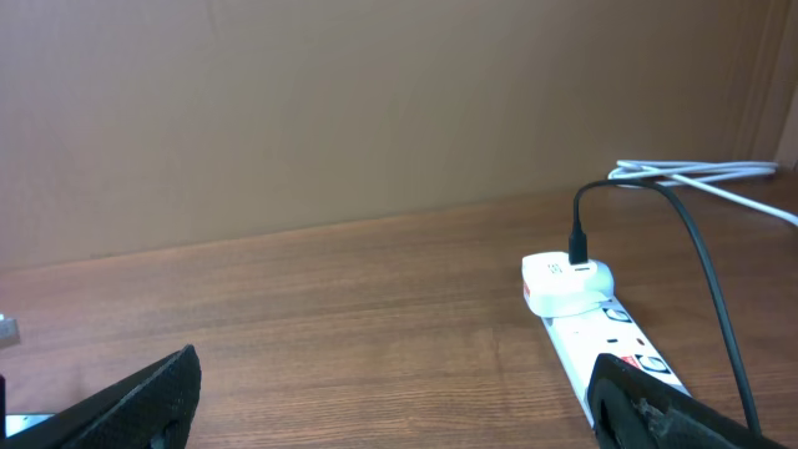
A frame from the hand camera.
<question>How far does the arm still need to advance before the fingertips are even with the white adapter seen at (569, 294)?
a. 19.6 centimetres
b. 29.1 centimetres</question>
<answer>a</answer>
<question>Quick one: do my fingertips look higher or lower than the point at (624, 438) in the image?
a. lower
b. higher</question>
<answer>b</answer>
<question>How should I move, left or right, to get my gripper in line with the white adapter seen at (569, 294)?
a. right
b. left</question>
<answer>a</answer>
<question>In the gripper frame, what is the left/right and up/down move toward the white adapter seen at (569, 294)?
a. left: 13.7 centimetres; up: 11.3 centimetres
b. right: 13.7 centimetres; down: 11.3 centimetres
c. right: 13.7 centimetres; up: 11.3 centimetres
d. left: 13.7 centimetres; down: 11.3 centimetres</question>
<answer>b</answer>
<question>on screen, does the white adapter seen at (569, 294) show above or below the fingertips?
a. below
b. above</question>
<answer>b</answer>
